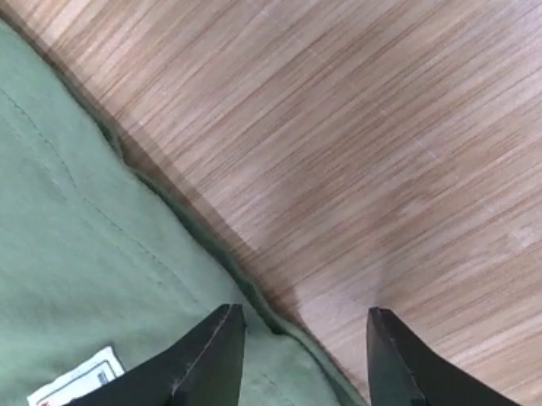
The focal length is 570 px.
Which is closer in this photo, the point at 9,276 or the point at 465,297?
the point at 465,297

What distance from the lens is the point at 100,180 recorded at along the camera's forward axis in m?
0.157

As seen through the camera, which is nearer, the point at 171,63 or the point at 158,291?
the point at 171,63

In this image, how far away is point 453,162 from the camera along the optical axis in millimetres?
132

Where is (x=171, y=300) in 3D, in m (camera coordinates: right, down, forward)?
(-0.029, 0.029, 0.168)

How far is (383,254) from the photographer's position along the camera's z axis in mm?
145

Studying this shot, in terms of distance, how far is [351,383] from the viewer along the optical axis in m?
0.163

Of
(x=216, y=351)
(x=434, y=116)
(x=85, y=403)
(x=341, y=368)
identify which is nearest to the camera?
(x=85, y=403)

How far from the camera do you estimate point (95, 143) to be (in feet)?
0.507

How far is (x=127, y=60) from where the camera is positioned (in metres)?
0.146

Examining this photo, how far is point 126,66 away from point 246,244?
0.177 feet

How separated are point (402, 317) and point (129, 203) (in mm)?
79

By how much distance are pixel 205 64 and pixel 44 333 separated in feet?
0.350

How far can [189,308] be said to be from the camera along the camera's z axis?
0.552ft

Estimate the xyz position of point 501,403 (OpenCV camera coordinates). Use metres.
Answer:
(0.034, 0.030, 0.081)

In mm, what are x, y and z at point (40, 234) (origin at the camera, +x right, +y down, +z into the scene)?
(-68, 10, 174)

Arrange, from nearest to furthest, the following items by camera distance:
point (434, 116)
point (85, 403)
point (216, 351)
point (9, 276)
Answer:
point (85, 403), point (216, 351), point (434, 116), point (9, 276)

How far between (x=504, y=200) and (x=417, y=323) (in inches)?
1.60

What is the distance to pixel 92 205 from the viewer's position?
161mm

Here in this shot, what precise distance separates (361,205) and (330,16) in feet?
0.146

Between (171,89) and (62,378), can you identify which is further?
(62,378)

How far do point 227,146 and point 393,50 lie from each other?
47mm

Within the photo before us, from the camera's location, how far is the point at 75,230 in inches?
6.62
